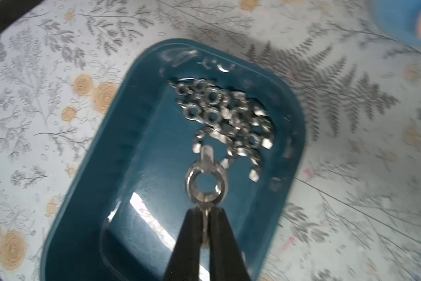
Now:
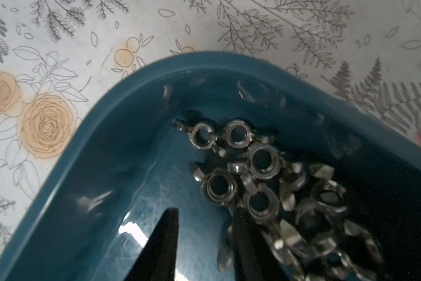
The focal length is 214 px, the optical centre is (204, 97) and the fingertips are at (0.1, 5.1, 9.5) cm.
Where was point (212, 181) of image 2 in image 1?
[189, 110]
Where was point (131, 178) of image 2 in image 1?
[149, 113]
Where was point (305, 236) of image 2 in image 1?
[234, 127]
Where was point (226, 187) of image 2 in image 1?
[196, 112]
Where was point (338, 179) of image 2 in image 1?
[248, 98]
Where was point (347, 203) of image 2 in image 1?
[252, 108]
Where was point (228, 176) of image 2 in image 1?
[196, 107]
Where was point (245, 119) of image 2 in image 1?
[202, 77]
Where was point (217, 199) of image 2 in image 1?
[191, 118]
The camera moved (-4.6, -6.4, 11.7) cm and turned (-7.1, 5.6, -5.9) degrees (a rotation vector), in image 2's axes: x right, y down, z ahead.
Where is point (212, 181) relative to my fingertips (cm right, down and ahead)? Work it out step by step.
Match in image 1: (189, 110)
Lens distortion: small
Corrected for the turn = (189, 110) rotated by (7.1, -5.6, 5.9) degrees = (168, 81)
Parallax in y = 81 - 181 = -100 px
Pixels from centre = 81 - 97 = -16 px
Depth = (focal length * move down - pixels from centre * move ahead) / parallax = (214 * (-6.4) - (-16) * 11.7) / (-100) = (-1369.6 - (-187.2)) / (-100) = -1182.4 / (-100) = 11.8 cm
Right of the camera: about 0.4 cm
Down from the camera: about 4.3 cm
From the fingertips = (right, down, depth) - fingertips = (0.4, 4.3, 11.8) - (0.1, 5.1, 9.5) = (0.3, -0.8, 2.3) cm
Between the fingers? no
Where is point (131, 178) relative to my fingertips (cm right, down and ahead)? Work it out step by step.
Match in image 1: (149, 113)
Lens distortion: small
Corrected for the turn = (149, 113) rotated by (7.1, -5.6, 5.9) degrees = (126, 80)
Parallax in y = 80 - 178 = -98 px
Pixels from centre = 80 - 97 = -17 px
Depth = (focal length * move down - pixels from centre * move ahead) / parallax = (214 * (-6.4) - (-17) * 11.7) / (-98) = (-1369.6 - (-198.9)) / (-98) = -1170.7 / (-98) = 11.9 cm
Right of the camera: about -4.0 cm
Down from the camera: about 4.2 cm
From the fingertips = (right, down, depth) - fingertips = (-4.0, 4.2, 11.9) - (0.1, 5.1, 9.5) = (-4.1, -0.9, 2.4) cm
Between the fingers? no
